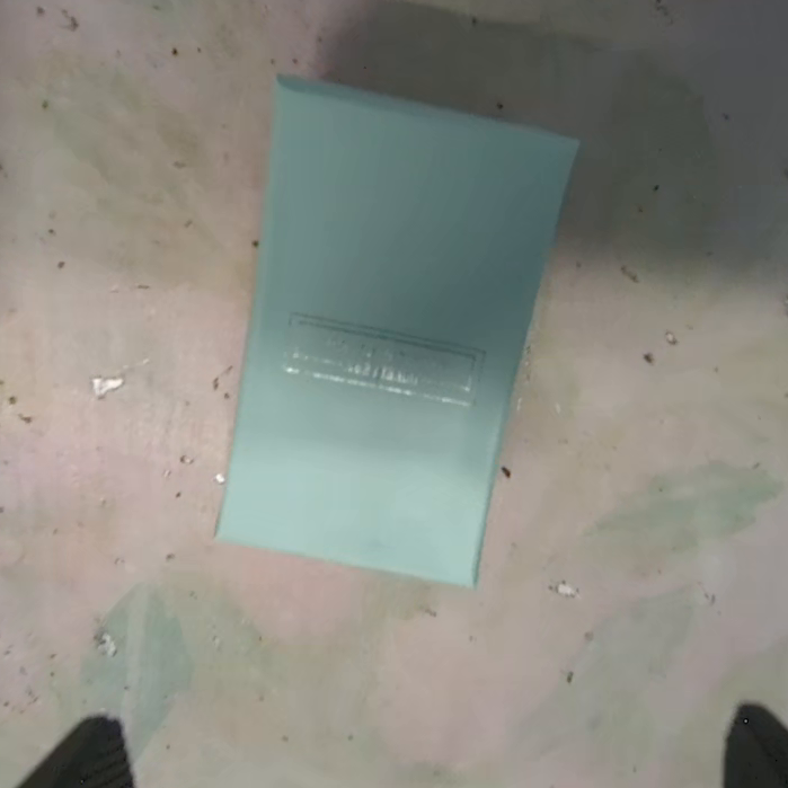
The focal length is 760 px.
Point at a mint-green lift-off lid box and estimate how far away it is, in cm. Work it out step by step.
Pixel: (414, 196)
Edges: (254, 308), (521, 359)
Size in the image = sqrt((521 - 254)^2 + (359 - 308)^2) = 272 px
Physical size ≈ 4.8 cm
Depth = focal length * physical size / size in the image = 760 * 4.8 / 272 = 13.4 cm
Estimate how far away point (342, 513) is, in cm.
14.2
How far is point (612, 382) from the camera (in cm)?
16.6
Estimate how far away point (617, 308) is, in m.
0.162
